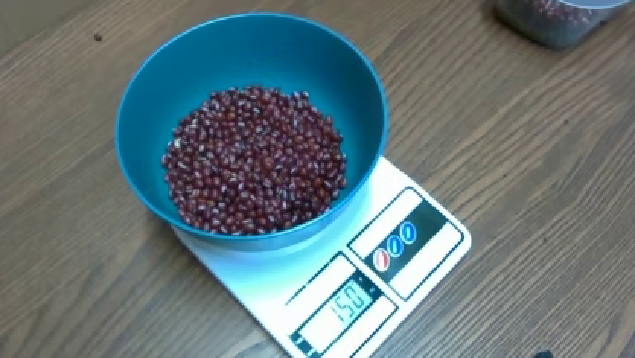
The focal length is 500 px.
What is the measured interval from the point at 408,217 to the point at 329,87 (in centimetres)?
10.9

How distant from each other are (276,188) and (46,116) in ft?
0.81

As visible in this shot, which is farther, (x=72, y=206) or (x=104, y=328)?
(x=72, y=206)

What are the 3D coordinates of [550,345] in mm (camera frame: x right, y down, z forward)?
(157, 112, 335)

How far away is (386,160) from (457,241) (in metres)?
0.08

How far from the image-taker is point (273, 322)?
322 mm

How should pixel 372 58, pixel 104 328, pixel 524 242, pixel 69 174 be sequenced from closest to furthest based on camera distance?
1. pixel 104 328
2. pixel 524 242
3. pixel 69 174
4. pixel 372 58

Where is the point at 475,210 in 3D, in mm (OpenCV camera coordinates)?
(120, 25, 384)

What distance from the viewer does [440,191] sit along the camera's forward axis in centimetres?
39.2

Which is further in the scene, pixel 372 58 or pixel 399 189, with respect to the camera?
pixel 372 58

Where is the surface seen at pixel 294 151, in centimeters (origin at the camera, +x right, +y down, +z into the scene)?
(-1.7, -1.9, 34.7)

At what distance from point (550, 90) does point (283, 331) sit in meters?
0.31

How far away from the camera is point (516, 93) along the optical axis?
440 millimetres

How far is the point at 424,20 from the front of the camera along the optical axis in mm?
483

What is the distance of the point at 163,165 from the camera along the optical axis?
1.123 ft

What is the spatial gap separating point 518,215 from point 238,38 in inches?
9.62

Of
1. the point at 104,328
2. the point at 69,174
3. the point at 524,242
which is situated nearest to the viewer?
the point at 104,328

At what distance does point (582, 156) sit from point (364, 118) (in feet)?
0.64

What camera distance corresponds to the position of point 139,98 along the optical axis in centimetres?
32.1

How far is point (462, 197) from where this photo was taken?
39.0cm

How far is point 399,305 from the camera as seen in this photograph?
1.090 feet

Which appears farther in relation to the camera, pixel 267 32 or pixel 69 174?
pixel 69 174

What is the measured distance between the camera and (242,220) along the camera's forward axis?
0.32 m
